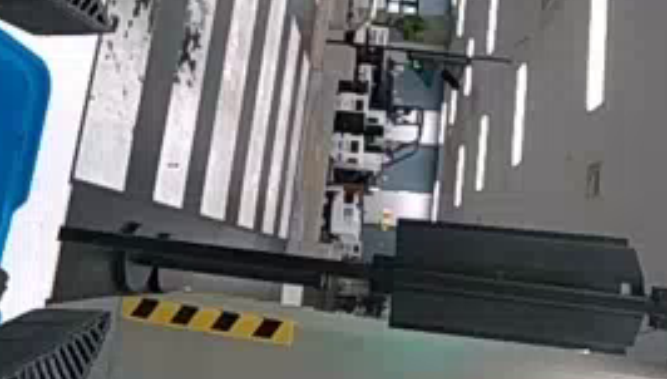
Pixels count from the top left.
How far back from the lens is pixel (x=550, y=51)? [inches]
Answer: 232.0 inches
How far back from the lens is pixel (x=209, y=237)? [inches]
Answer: 142.5 inches
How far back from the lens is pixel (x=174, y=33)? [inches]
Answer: 103.2 inches
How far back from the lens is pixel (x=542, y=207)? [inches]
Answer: 219.2 inches
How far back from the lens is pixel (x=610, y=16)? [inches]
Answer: 170.0 inches
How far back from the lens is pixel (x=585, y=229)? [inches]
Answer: 172.5 inches
